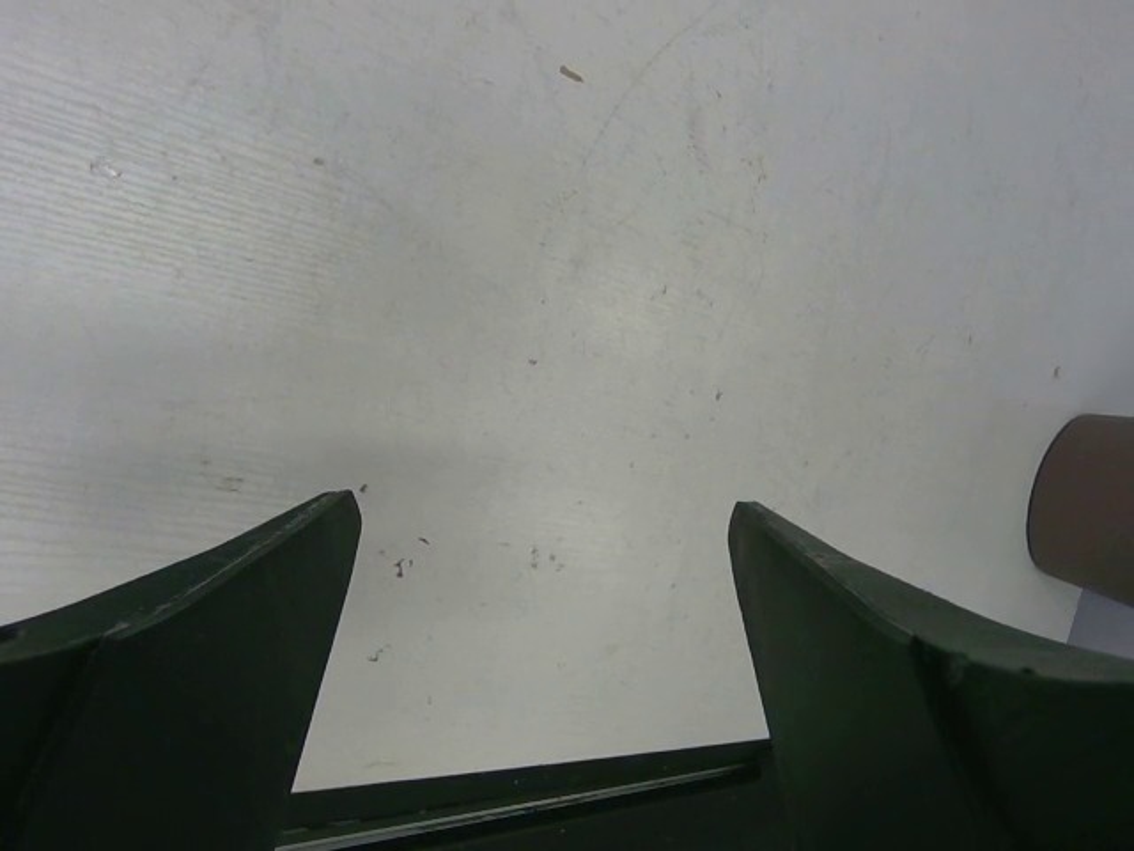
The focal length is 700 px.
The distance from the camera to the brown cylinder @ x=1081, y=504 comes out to 58.0 cm.
